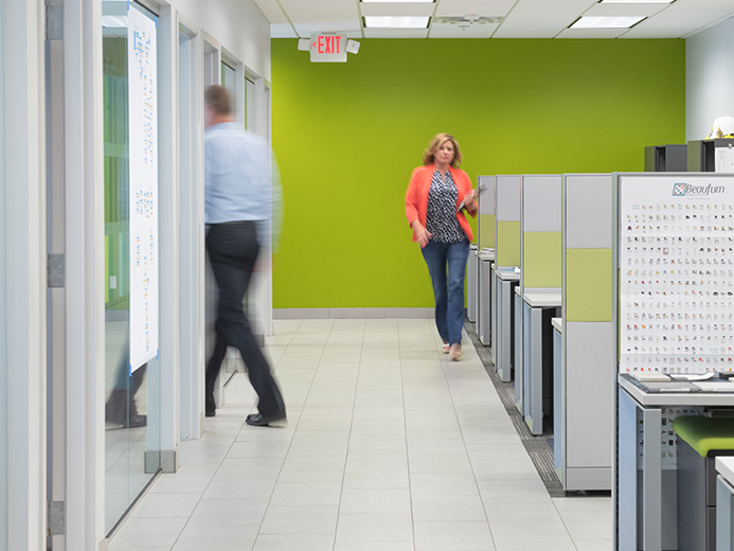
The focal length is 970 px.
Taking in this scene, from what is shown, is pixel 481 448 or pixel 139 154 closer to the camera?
pixel 139 154

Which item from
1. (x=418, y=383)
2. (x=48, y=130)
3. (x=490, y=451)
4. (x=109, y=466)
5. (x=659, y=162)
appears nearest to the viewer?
(x=48, y=130)

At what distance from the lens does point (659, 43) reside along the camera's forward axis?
9694mm

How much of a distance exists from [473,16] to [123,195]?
214 inches

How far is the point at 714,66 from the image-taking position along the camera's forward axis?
884 cm

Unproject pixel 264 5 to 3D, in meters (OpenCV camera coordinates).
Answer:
(-0.82, -2.15, 7.77)

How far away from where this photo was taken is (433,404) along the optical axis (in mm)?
5653

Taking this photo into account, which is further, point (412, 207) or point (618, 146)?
point (618, 146)

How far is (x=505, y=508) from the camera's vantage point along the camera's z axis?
374 cm

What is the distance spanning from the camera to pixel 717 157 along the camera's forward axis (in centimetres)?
497

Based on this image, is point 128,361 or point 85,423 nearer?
point 85,423

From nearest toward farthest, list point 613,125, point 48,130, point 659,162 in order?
point 48,130 → point 659,162 → point 613,125

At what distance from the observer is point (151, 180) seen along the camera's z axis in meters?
4.05

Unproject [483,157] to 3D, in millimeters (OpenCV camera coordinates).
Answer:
(1176, -1192, 9803)

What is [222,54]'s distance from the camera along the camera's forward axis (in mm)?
5918

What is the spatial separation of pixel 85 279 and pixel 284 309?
6895 millimetres

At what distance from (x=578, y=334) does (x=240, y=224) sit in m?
1.86

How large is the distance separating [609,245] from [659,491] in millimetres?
1315

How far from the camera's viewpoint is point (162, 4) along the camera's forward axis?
4.15m

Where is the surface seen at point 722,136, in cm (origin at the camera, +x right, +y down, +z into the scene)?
(271, -106, 738)

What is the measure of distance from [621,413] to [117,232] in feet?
6.03

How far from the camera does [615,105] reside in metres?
9.75

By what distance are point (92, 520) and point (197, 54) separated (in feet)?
8.45
